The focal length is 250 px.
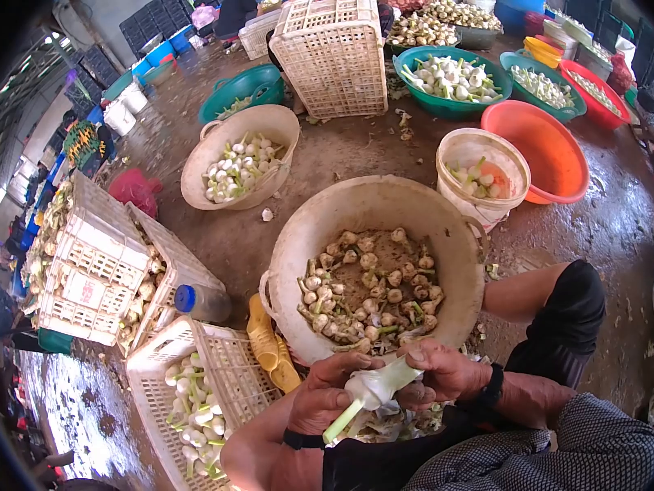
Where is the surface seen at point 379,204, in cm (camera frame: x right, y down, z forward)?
(15.7, -12.4, 73.1)

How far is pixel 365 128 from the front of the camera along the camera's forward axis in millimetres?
978

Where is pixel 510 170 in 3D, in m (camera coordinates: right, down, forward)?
(0.543, -0.232, 0.576)

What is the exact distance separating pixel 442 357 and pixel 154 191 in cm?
148.3

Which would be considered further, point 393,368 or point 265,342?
point 265,342

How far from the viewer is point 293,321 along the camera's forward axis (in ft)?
1.955

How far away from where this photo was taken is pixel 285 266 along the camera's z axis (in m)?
0.666

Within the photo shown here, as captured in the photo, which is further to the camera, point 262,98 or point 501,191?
point 262,98

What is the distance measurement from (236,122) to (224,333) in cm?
91.4

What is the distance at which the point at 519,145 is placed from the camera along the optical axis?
74.6 cm

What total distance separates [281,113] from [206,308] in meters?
0.802

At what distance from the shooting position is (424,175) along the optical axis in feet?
2.689

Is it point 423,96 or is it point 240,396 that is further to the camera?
point 423,96

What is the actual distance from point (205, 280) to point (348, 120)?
0.870 meters

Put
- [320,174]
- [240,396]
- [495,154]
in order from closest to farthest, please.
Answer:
1. [240,396]
2. [495,154]
3. [320,174]

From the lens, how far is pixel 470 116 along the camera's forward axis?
0.850 meters

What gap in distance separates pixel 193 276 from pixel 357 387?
2.061 feet

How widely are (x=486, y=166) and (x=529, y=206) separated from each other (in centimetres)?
25.8

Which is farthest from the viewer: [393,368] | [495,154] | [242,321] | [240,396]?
[242,321]

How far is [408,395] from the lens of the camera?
235 mm

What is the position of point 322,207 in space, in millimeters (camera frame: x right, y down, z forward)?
(-14, -109, 710)

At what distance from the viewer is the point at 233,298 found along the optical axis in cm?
82.5

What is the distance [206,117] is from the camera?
123.7 cm
